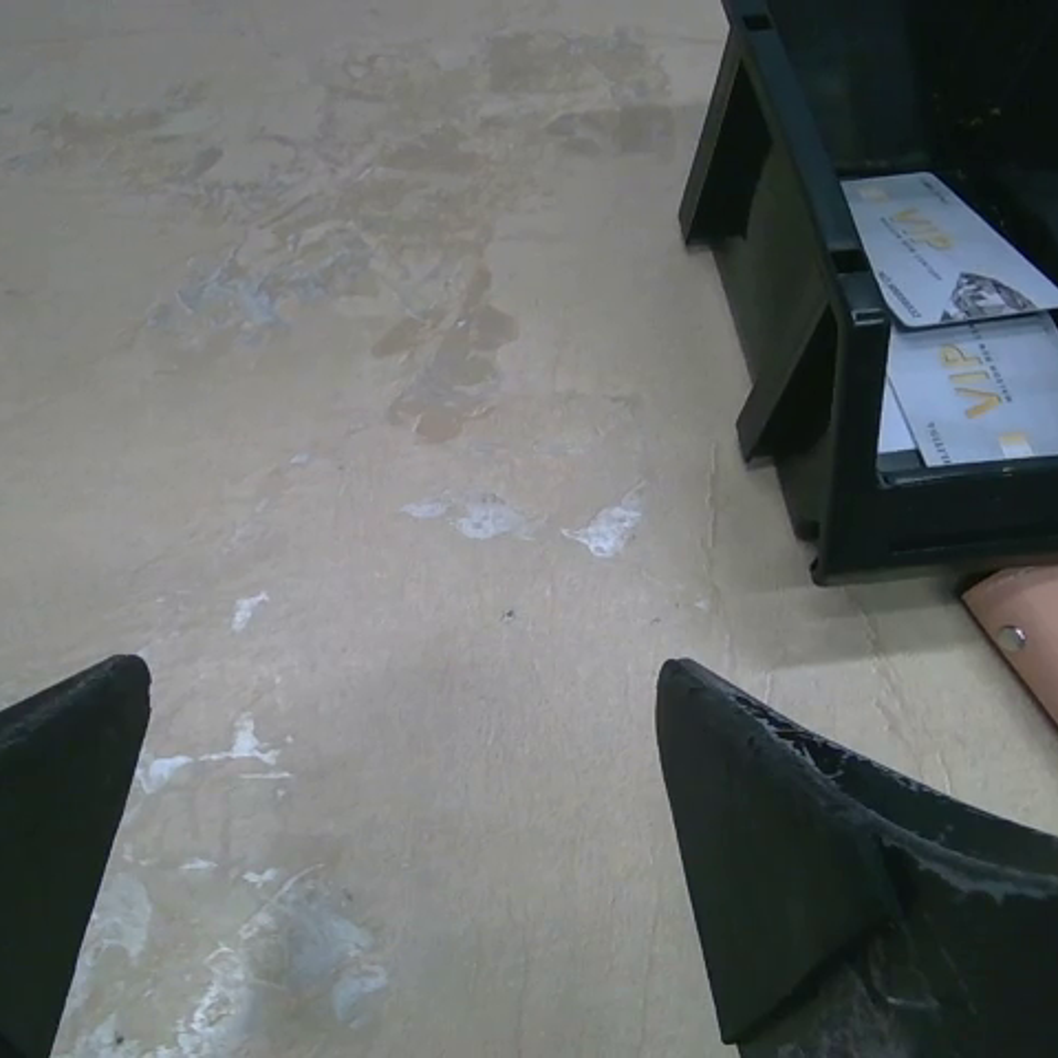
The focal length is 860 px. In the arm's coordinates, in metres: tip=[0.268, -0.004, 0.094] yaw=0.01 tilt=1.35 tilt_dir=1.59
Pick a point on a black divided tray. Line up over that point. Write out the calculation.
Black divided tray: at (1008, 98)
Going straight down, the gripper lands at: (433, 792)
Gap right in the image ≈ 0.196 m
Gap up in the image ≈ 0.216 m
Image right, in the arm's axes = (cos(yaw), sin(yaw)) = (cos(0.01), sin(0.01)) = (1.000, 0.010)
Image up, in the arm's axes = (-sin(yaw), cos(yaw)) = (-0.010, 1.000)
Move = gap right × image right + gap up × image up = 0.196 × (1.000, 0.010) + 0.216 × (-0.010, 1.000) = (0.194, 0.218) m
Target = tip + move = (0.268, -0.004) + (0.194, 0.218) = (0.462, 0.214) m
Length of the move = √(0.194² + 0.218²) = 0.292 m
Lined up already (within 0.02 m)? 0.292 ≥ 0.02, so no
